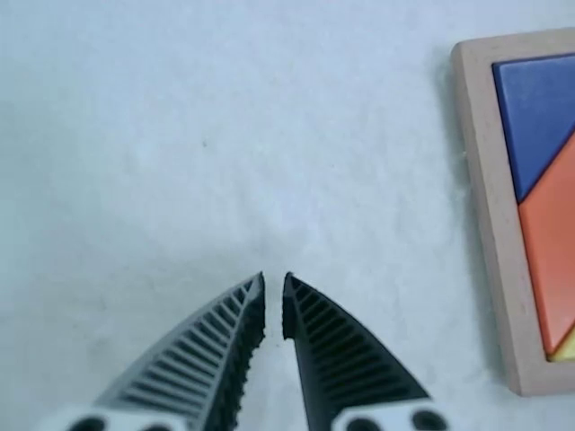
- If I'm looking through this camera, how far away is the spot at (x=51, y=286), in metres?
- I'd say 0.147 metres.
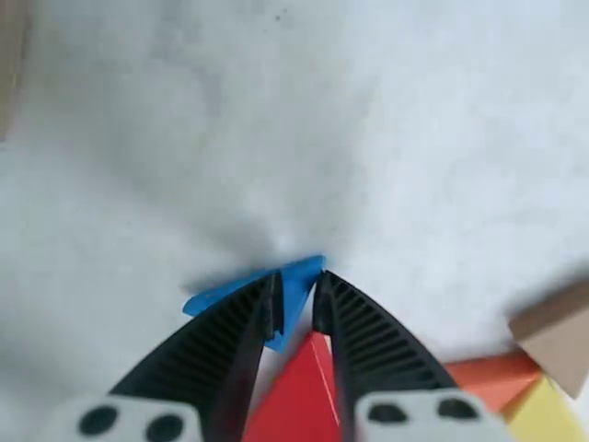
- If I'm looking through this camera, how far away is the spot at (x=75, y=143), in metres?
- I'd say 0.107 metres.
